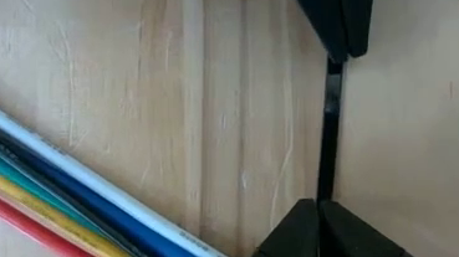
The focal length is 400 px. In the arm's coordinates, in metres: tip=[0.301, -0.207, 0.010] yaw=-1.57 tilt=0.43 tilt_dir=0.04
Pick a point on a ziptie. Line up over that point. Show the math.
Ziptie: pixel (327, 149)
Going straight down, the gripper lands at: (318, 215)
Offset right in the image ≈ 0.002 m
Offset up in the image ≈ 0.019 m
Image right, in the arm's axes = (cos(yaw), sin(yaw)) = (cos(-1.57), sin(-1.57)) = (0.001, -1.000)
Image up, in the arm's axes = (-sin(yaw), cos(yaw)) = (1.000, 0.001)
Move = offset right × image right + offset up × image up = 0.002 × (0.001, -1.000) + 0.019 × (1.000, 0.001) = (0.019, -0.002) m
Target = tip + move = (0.301, -0.207) + (0.019, -0.002) = (0.320, -0.209) m
Length of the move = √(0.019² + (-0.002)²) = 0.019 m
Lined up already (within 0.02 m)? 0.019 < 0.02, so yes
